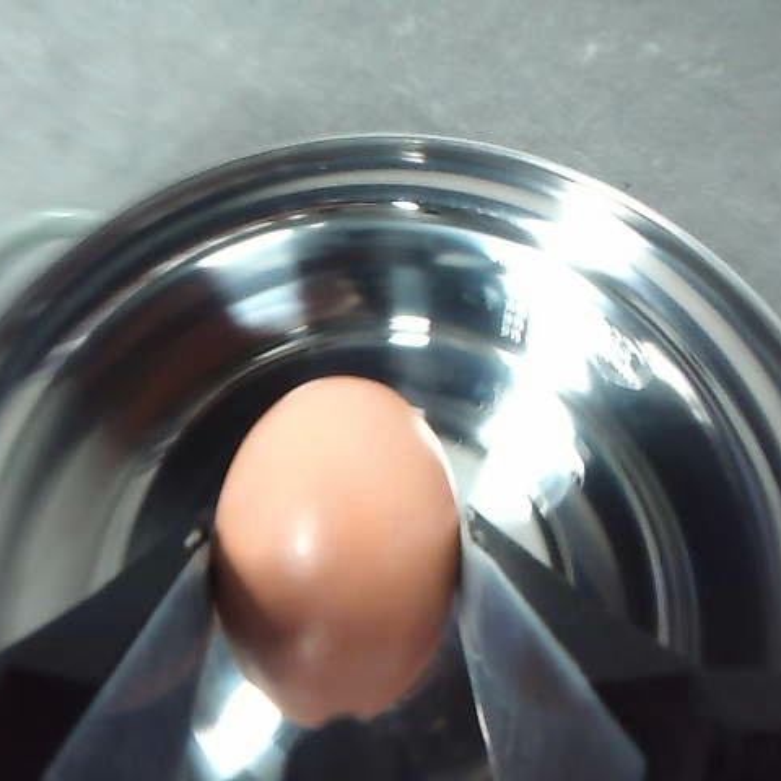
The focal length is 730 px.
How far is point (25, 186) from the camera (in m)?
0.41
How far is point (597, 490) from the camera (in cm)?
23.5
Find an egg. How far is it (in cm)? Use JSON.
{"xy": [334, 545], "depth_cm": 10.5}
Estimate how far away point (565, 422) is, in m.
0.24
